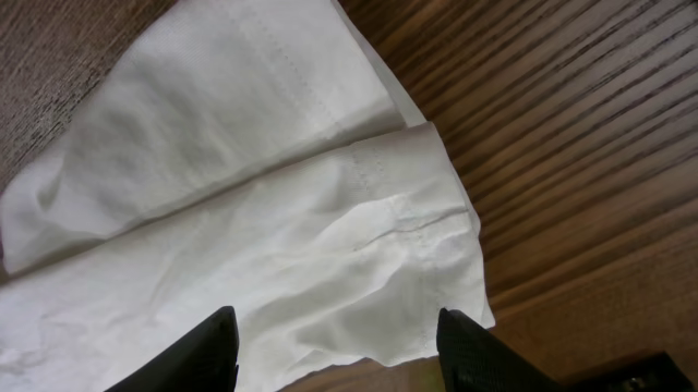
Could you work out how far sideways the hand must move to line up with the white cloth at pixel x=325, y=240 in millimetres? Digits only. Count right as positive. Answer: -9
distance camera the white cloth at pixel x=325, y=240
Use millimetres. Digits only. Answer: 150
